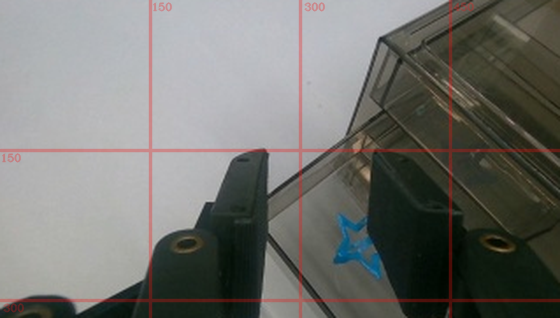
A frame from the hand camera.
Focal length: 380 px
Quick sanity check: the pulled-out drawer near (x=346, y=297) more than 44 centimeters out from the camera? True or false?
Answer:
False
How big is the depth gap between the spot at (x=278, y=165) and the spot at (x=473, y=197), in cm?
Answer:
~8.5 centimeters
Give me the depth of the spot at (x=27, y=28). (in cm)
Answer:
~27.1 centimeters
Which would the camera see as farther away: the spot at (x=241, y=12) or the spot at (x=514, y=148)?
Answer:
The spot at (x=241, y=12)
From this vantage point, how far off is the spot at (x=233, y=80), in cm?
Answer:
~25.6 centimeters
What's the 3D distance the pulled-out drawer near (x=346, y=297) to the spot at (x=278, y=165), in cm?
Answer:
~8.2 centimeters
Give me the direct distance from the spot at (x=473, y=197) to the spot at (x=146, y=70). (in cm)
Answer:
~21.2 centimeters
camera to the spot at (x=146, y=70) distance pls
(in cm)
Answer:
~25.7 centimeters
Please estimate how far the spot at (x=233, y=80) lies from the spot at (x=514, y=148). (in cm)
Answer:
~18.0 centimeters
